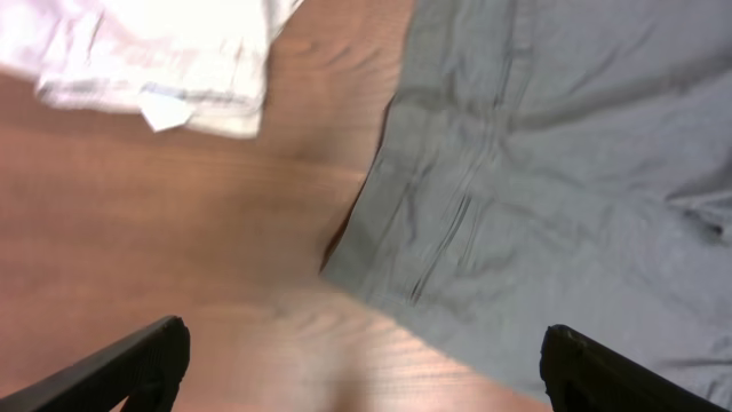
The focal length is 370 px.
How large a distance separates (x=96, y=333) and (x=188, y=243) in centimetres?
15.3

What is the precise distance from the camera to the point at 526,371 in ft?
1.34

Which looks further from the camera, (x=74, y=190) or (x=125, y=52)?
(x=74, y=190)

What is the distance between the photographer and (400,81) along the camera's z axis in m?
0.38

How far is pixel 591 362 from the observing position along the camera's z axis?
0.07 meters

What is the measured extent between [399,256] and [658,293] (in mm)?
285

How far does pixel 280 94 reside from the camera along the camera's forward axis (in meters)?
0.38

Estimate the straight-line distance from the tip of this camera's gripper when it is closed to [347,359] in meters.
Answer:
0.35

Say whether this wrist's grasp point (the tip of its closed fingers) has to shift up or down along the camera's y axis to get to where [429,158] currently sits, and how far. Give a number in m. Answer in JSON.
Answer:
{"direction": "up", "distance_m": 0.084}

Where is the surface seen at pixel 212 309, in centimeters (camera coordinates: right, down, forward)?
(-17.2, 11.3, 40.9)

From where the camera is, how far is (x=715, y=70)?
14.55 inches

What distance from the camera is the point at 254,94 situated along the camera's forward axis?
0.32m

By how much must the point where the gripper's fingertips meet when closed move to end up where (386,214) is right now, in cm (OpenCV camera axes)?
(2.1, -2.6, 29.8)

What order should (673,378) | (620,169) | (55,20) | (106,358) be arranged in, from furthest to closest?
1. (673,378)
2. (620,169)
3. (55,20)
4. (106,358)

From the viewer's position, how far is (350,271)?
1.317 feet

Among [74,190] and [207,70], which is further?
[74,190]

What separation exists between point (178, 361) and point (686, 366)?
1.744 ft

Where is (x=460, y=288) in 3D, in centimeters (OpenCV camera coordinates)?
(10.1, 8.8, 40.2)

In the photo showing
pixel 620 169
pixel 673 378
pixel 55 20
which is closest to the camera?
pixel 55 20

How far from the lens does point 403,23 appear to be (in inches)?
14.47

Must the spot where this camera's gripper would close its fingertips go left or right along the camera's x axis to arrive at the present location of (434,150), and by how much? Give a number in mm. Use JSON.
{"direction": "right", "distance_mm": 70}

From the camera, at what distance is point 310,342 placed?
0.41 metres

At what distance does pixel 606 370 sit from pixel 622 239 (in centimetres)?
39.4

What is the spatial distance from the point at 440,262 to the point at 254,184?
8.44 inches

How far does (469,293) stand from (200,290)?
11.56 inches

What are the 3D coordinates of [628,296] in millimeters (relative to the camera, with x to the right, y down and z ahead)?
(285, 98, 401)

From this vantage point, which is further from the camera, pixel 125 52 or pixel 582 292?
pixel 582 292
